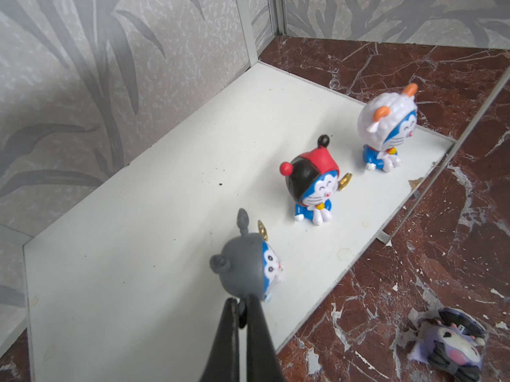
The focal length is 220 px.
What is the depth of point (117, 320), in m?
0.141
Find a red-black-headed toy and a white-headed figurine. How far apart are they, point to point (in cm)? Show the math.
Red-black-headed toy: pixel (312, 173), depth ≈ 11.3 cm
White-headed figurine: pixel (386, 122), depth ≈ 11.9 cm
Gap in the image plane ≈ 5.0 cm
Depth gap = 11.9 − 11.3 = 0.6 cm
Total distance = √(gap in the image plane² + depth gap²) = √(5.0² + 0.6²) = 5.0 cm
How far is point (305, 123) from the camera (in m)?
0.188
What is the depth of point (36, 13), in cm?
27.6
